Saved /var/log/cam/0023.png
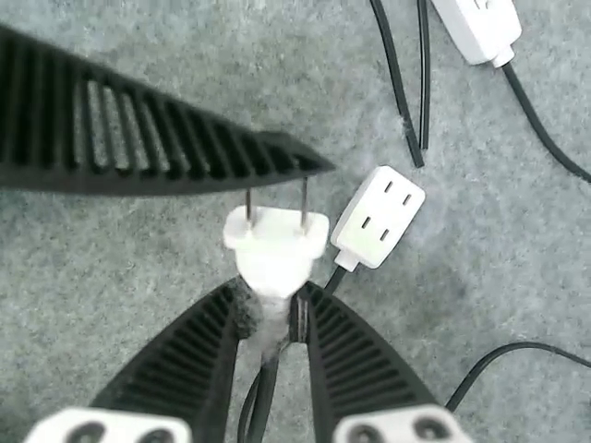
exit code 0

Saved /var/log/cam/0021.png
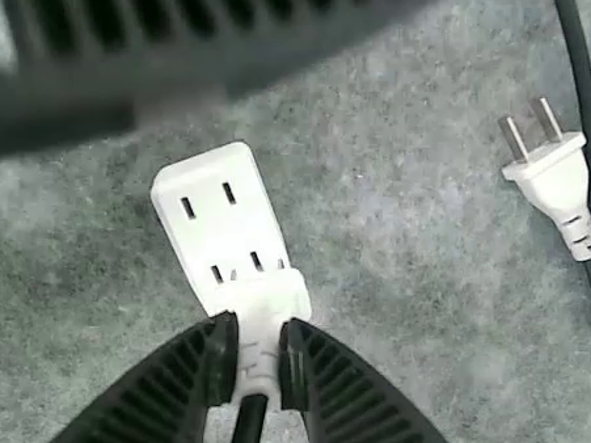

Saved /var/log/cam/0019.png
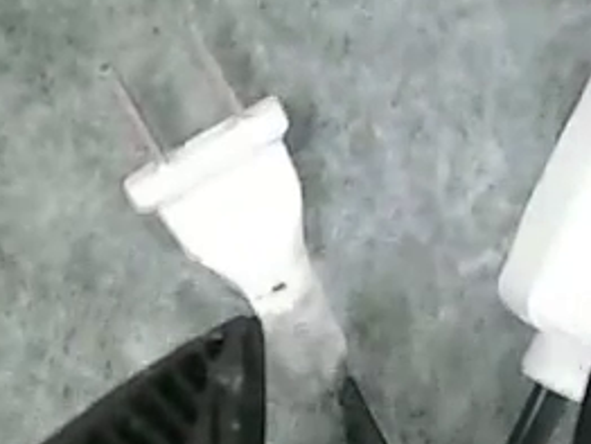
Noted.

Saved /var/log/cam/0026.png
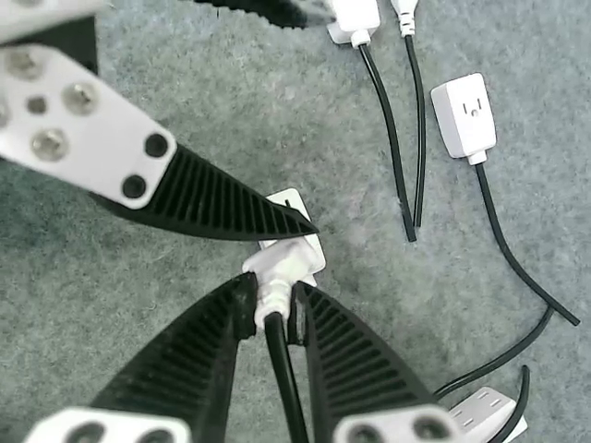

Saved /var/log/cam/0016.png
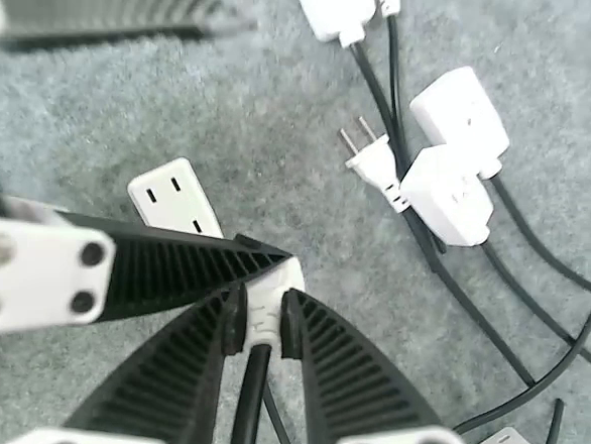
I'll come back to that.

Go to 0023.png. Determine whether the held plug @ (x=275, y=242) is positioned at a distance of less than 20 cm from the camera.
Yes.
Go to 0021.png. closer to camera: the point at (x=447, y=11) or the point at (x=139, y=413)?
point at (x=139, y=413)
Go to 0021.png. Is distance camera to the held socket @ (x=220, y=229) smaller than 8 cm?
No.
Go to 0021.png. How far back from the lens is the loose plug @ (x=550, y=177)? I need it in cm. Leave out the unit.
18.3
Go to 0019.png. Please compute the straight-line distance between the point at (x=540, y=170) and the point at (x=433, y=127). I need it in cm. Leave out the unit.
1.8
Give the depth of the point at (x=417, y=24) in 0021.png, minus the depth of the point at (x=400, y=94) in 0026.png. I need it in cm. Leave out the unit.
-10.0
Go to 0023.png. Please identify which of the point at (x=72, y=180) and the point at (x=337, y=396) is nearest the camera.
point at (x=72, y=180)
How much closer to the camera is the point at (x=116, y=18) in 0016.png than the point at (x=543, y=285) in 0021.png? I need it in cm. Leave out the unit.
10.0
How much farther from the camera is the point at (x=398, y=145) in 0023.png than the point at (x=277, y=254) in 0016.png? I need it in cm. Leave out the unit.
7.3
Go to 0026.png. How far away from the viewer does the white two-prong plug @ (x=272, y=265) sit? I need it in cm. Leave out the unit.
14.4
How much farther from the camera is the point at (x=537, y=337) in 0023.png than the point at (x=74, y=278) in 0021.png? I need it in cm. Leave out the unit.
7.6
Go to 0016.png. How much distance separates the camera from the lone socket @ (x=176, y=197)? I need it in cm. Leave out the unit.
21.1
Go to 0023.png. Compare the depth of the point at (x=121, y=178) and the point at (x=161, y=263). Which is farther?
point at (x=161, y=263)
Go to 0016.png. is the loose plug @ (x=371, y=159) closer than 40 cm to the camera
Yes.
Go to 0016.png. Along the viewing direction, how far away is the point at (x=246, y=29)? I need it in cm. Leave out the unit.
23.3
